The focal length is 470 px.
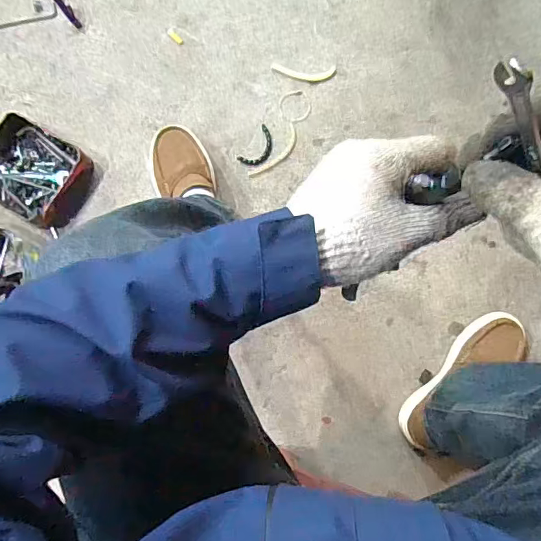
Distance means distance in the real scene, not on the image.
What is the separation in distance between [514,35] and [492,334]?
1.908ft

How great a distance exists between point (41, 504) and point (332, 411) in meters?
0.65

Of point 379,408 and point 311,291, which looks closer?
point 311,291

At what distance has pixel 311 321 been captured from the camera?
2.764ft

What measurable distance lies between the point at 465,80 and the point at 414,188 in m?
0.73

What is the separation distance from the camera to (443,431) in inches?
26.20

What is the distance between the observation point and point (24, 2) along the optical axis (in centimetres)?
88.3

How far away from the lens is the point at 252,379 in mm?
838

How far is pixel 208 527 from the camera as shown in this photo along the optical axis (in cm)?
25.6

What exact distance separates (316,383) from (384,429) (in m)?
0.14

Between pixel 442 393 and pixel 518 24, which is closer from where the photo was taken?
pixel 442 393

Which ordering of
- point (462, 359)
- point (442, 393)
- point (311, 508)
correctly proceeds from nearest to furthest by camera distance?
point (311, 508)
point (442, 393)
point (462, 359)

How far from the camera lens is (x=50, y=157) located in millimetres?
854

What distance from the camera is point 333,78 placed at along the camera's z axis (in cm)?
88.3

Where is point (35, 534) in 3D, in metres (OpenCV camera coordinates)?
(-0.110, 0.124, 0.227)

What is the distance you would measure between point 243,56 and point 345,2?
0.725 ft

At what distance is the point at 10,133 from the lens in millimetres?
850

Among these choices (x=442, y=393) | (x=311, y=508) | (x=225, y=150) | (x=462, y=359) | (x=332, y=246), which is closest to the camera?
(x=311, y=508)

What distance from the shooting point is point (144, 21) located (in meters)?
0.89

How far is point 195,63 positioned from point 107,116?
189 millimetres

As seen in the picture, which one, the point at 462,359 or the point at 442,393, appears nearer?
the point at 442,393

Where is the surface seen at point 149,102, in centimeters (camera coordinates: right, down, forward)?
(-22.0, -30.9, 88.4)

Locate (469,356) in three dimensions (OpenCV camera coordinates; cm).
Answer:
(33.6, 14.5, 77.7)
